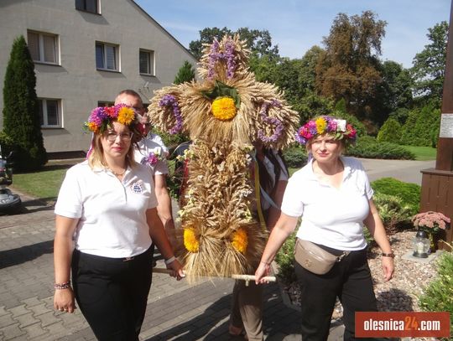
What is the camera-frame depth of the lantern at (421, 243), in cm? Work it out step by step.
Edge pixels: (421, 229), (421, 258)
Real span across the view ~ 37.8 cm
Apparent span = 258 - 229 = 29 px
Focal length ~ 360 px
Distance from the camera = focal length * real span / apparent span = 360 * 37.8 / 29 = 469.2 cm
